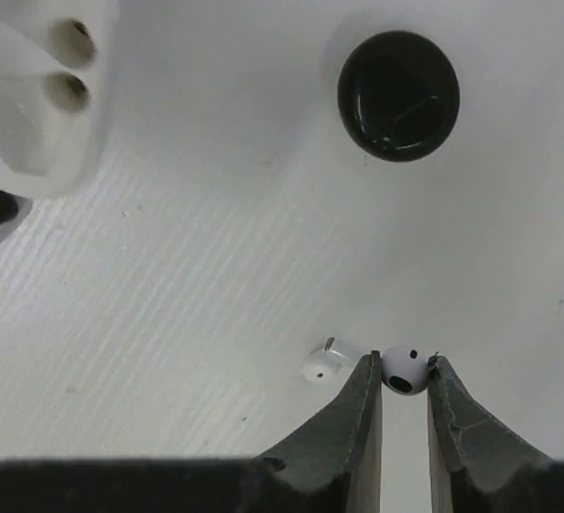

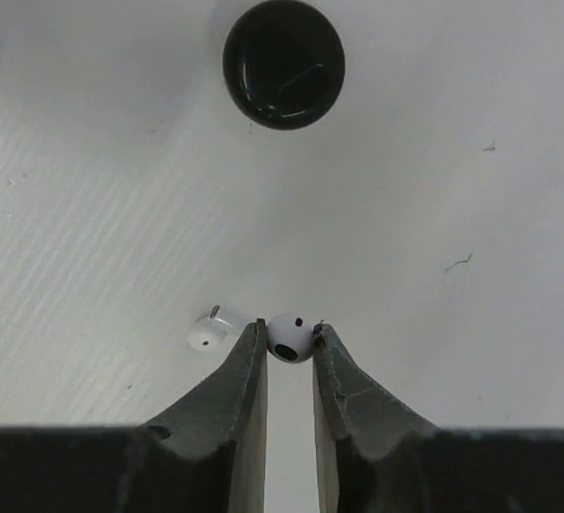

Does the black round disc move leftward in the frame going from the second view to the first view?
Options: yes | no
no
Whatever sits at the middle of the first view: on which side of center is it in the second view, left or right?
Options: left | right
left
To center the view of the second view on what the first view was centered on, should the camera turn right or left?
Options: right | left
left
